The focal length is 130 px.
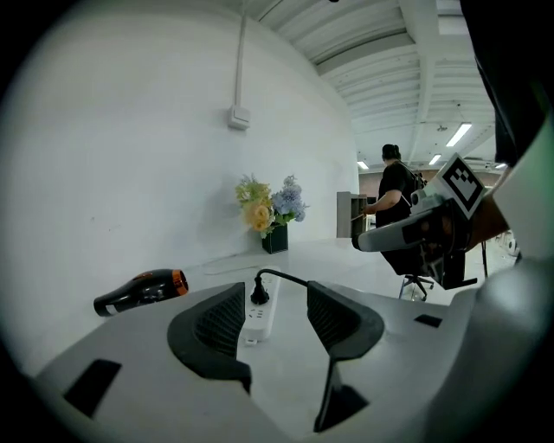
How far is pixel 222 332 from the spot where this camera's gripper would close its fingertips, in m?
0.067

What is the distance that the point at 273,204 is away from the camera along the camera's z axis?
42.4cm

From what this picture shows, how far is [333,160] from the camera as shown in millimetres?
1146

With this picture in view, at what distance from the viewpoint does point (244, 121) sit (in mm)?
470

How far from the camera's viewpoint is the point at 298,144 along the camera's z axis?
2.533ft

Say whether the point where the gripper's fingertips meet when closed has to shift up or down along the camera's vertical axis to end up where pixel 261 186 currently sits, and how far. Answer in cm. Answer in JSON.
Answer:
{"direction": "up", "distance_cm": 16.9}

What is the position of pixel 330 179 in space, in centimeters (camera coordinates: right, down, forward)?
(47.7, -37.4, 109.8)

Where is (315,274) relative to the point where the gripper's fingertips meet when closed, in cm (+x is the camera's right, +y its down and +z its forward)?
(10.8, 10.9, 26.0)

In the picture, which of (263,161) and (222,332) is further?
(263,161)

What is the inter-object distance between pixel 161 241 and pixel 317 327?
1.608ft

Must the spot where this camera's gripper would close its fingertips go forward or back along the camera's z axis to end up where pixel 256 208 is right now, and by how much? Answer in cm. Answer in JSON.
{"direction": "forward", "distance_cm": 26.7}

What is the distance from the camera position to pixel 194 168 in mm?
403

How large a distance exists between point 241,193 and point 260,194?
0.320ft

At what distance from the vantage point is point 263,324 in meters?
0.178

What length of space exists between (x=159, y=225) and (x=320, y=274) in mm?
537

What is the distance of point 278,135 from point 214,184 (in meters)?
0.463

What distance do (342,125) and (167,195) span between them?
1.925 meters

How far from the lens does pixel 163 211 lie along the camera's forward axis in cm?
34.8

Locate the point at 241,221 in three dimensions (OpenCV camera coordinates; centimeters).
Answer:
(-15.2, 0.0, 55.5)

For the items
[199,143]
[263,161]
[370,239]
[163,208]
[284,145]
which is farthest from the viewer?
[284,145]

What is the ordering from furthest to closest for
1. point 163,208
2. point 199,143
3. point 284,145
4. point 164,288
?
point 284,145 → point 199,143 → point 163,208 → point 164,288

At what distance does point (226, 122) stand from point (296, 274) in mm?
648

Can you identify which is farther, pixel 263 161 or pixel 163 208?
pixel 263 161

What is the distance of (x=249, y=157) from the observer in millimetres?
553

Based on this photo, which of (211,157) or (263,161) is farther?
(263,161)

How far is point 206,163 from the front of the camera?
16.98 inches

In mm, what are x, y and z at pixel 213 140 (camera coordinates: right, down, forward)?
(-249, -315, 435)
